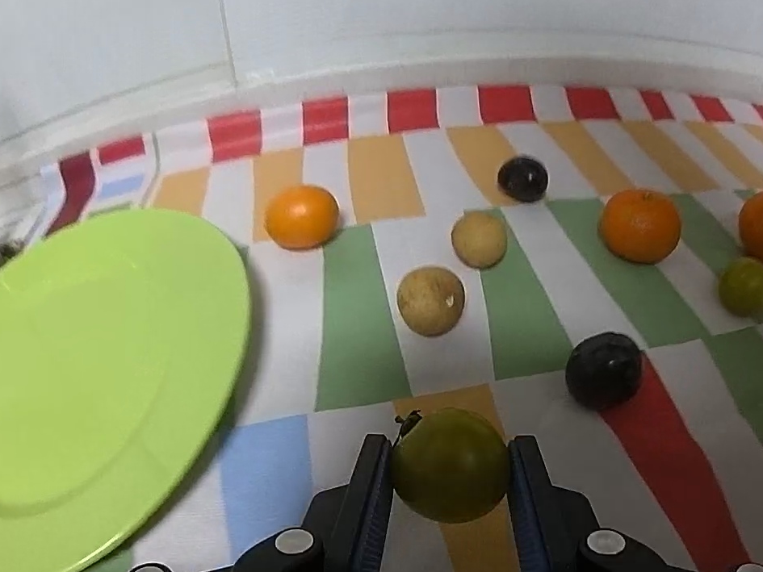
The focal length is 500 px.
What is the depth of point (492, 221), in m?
0.229
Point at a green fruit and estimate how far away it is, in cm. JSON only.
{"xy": [450, 465], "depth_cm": 10.6}
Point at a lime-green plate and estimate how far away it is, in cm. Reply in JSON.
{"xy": [76, 357], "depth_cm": 19.0}
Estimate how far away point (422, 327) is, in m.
0.198
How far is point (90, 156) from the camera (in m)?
0.299
